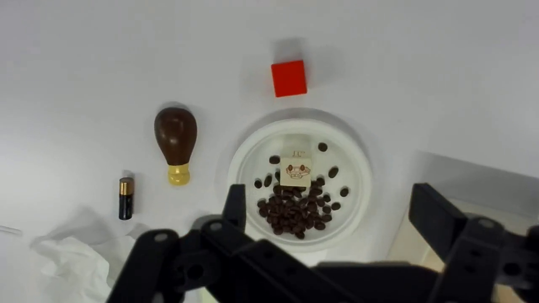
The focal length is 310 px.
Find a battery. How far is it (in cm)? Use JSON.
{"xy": [126, 198], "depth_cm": 34.4}
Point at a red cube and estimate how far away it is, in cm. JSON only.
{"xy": [289, 78], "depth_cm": 27.1}
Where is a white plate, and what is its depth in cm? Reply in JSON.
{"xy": [363, 180], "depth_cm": 31.4}
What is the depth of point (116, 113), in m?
0.33
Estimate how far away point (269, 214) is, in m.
0.34
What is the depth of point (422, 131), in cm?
30.4
